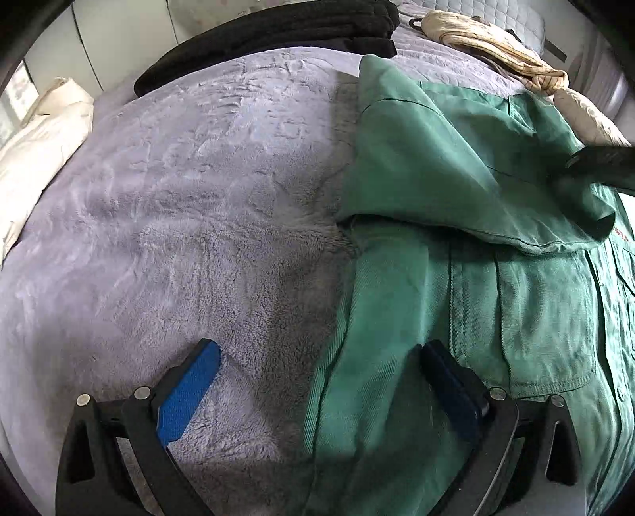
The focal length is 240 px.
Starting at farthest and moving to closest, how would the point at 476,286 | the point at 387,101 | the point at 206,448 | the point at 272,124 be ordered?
the point at 272,124, the point at 387,101, the point at 476,286, the point at 206,448

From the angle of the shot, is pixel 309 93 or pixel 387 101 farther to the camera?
pixel 309 93

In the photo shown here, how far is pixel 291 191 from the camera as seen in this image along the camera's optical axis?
0.423 ft

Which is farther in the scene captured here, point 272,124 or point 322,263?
point 272,124

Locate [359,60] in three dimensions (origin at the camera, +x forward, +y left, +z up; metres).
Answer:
(0.213, -0.049, 0.252)

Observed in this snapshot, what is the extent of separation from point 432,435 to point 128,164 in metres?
0.275

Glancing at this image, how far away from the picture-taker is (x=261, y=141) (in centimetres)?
14.9

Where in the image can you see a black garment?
(270, 31)

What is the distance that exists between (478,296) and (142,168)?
242mm

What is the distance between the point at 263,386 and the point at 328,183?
10.7 centimetres

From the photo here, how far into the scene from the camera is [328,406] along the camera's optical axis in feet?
0.271

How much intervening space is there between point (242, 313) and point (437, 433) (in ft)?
0.329

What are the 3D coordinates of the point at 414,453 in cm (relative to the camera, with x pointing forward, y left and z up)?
(7.5, -4.0, -7.7)

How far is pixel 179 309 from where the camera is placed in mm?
101

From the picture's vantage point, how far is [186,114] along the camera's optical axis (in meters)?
0.173

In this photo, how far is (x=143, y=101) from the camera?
212 millimetres

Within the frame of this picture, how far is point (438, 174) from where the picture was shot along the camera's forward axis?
10.7 centimetres

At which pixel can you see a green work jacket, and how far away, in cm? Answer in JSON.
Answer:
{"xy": [516, 317], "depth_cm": 9.3}

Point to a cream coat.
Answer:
(36,131)

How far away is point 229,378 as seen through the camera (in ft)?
0.297
